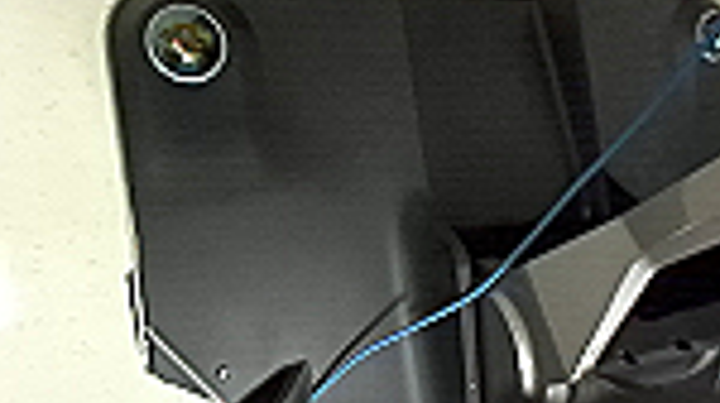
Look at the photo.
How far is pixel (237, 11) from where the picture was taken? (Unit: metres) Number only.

0.324

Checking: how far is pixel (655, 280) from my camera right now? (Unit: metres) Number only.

0.222

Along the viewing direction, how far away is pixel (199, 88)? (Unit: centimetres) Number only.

31.5

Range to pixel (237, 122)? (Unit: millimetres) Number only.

323

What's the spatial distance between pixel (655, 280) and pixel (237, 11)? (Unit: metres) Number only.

0.321

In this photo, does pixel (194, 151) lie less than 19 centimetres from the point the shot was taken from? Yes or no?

no

